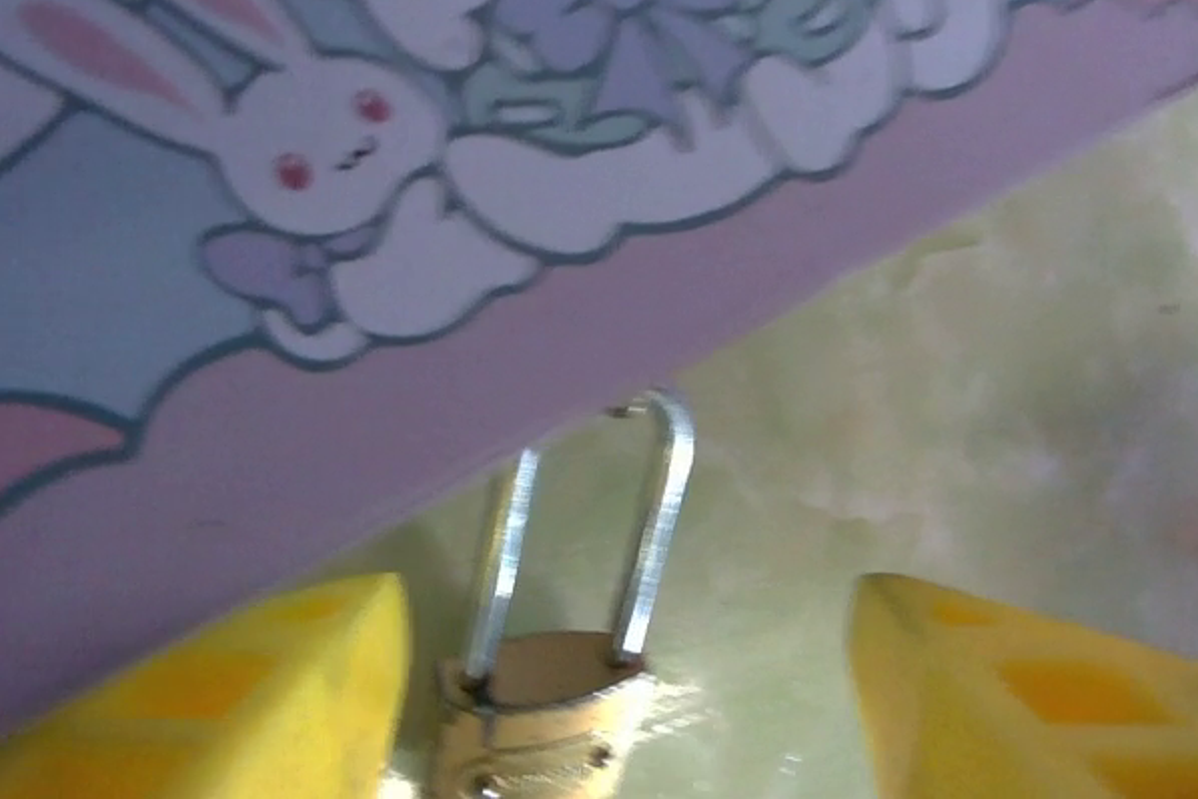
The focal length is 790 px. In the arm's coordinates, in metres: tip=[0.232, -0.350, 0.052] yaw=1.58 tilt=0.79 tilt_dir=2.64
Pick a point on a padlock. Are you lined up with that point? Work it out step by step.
Padlock: at (547, 727)
Where the gripper would land, going straight down: (527, 531)
Offset right in the image ≈ -0.003 m
Offset up in the image ≈ -0.024 m
Image right, in the arm's axes = (cos(yaw), sin(yaw)) = (cos(1.58), sin(1.58)) = (-0.009, 1.000)
Image up, in the arm's axes = (-sin(yaw), cos(yaw)) = (-1.000, -0.009)
Move = offset right · image right + offset up · image up = -0.003 · (-0.009, 1.000) + (-0.024) · (-1.000, -0.009) = (0.024, -0.003) m
Goal = tip + move = (0.232, -0.350) + (0.024, -0.003) = (0.256, -0.353) m
Distance to move = √(0.024² + (-0.003)²) = 0.024 m
Lined up (within 0.02 m)? 0.024 ≥ 0.02, so no
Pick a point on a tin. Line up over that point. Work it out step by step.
Tin: at (479, 139)
Where the gripper would land, going straight down: (527, 531)
Offset right in the image ≈ -0.030 m
Offset up in the image ≈ 0.034 m
Image right, in the arm's axes = (cos(yaw), sin(yaw)) = (cos(1.58), sin(1.58)) = (-0.009, 1.000)
Image up, in the arm's axes = (-sin(yaw), cos(yaw)) = (-1.000, -0.009)
Move = offset right · image right + offset up · image up = -0.030 · (-0.009, 1.000) + 0.034 · (-1.000, -0.009) = (-0.034, -0.030) m
Goal = tip + move = (0.232, -0.350) + (-0.034, -0.030) = (0.198, -0.380) m
Distance to move = √((-0.034)² + (-0.030)²) = 0.045 m
Lined up before the move (within 0.02 m)? 0.045 ≥ 0.02, so no
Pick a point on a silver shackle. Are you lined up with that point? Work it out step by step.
Silver shackle: at (658, 509)
Where the gripper would land, going straight down: (527, 531)
Offset right in the image ≈ 0.007 m
Offset up in the image ≈ 0.006 m
Image right, in the arm's axes = (cos(yaw), sin(yaw)) = (cos(1.58), sin(1.58)) = (-0.009, 1.000)
Image up, in the arm's axes = (-sin(yaw), cos(yaw)) = (-1.000, -0.009)
Move = offset right · image right + offset up · image up = 0.007 · (-0.009, 1.000) + 0.006 · (-1.000, -0.009) = (-0.006, 0.007) m
Goal = tip + move = (0.232, -0.350) + (-0.006, 0.007) = (0.226, -0.343) m
Distance to move = √((-0.006)² + 0.007²) = 0.009 m
Lined up (within 0.02 m)? 0.009 < 0.02, so yes
